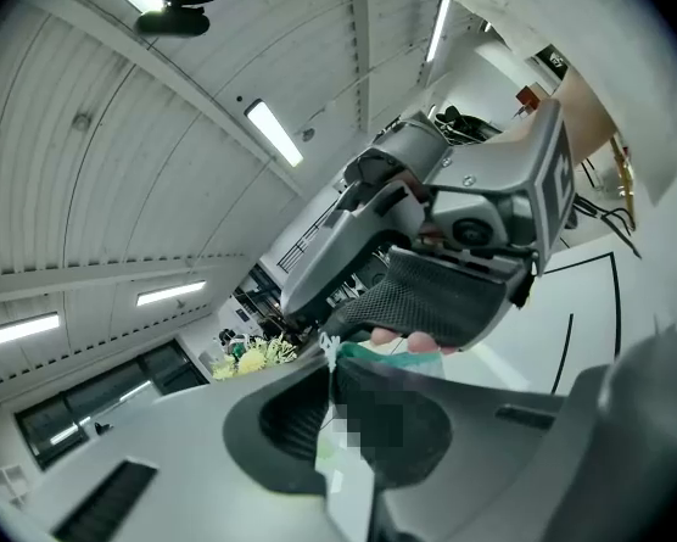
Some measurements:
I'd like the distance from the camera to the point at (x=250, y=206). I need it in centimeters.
273.8 cm, roughly.
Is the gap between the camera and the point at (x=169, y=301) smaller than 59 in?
no
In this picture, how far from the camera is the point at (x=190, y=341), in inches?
Estimated at 119.6 in.
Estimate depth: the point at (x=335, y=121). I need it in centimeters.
I'd estimate 250.5 cm.
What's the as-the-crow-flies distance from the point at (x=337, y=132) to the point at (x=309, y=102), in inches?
43.2 in
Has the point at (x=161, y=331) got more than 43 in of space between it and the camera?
yes
